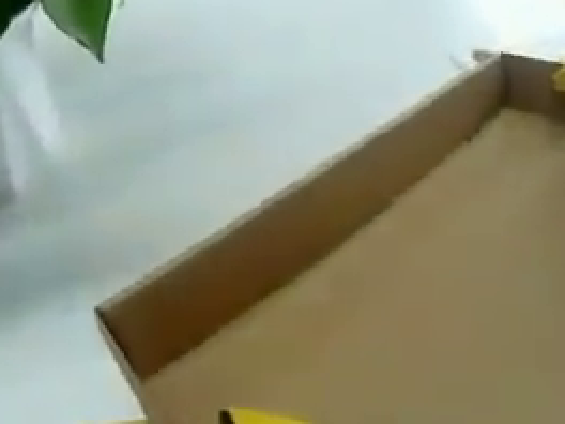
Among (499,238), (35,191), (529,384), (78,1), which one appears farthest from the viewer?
(35,191)

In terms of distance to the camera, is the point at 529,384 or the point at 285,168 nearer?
the point at 529,384

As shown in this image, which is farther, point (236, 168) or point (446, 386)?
point (236, 168)

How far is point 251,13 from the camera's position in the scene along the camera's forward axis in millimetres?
497

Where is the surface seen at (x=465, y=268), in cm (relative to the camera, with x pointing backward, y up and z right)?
(-18.1, -2.3, 7.9)

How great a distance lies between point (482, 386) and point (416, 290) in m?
0.05

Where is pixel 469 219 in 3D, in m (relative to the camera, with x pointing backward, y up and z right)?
(-0.201, -0.003, 0.089)

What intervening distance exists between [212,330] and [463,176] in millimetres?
147

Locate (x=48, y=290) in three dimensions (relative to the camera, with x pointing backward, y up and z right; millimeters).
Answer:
(-243, -48, -139)

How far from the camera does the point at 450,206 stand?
0.21 metres

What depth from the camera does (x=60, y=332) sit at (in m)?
0.23

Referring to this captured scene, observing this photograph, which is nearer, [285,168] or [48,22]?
[285,168]

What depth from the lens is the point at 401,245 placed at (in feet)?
0.64

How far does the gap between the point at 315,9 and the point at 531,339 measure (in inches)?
17.90

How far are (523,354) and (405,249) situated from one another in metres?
0.07

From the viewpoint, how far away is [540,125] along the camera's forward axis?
0.25 meters

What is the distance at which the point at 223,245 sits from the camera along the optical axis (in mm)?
167

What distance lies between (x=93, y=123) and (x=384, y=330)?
301 millimetres

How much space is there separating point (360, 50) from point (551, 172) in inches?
10.43

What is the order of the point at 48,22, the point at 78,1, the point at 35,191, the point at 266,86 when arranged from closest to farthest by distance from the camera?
the point at 78,1
the point at 35,191
the point at 266,86
the point at 48,22

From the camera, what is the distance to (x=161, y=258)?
0.26 m

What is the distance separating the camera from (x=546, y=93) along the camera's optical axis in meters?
0.25

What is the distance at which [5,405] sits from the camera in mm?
191
